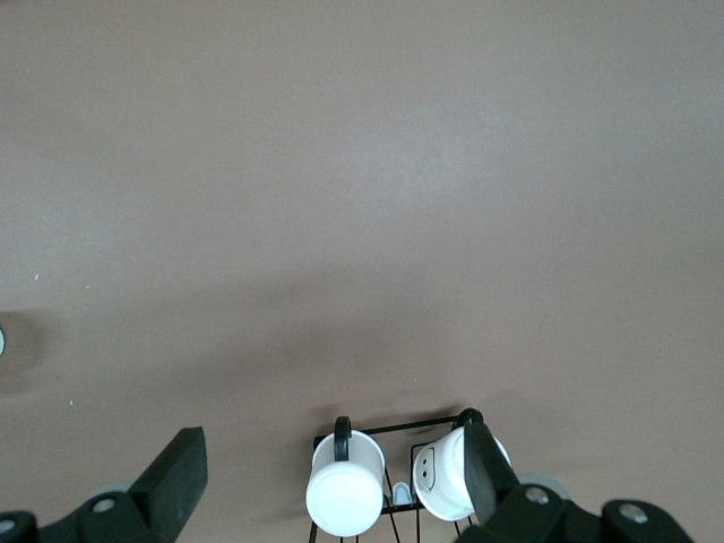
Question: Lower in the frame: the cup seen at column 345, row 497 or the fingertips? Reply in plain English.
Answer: The cup seen at column 345, row 497 is lower in the frame.

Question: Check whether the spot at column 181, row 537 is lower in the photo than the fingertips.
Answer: Yes.

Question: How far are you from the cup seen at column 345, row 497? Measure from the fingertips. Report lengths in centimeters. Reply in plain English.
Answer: Something like 37.2 cm.

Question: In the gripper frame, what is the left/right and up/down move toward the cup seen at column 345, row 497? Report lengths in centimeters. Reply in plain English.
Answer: It's 0.8 cm to the left and 22.5 cm down in the gripper's frame.

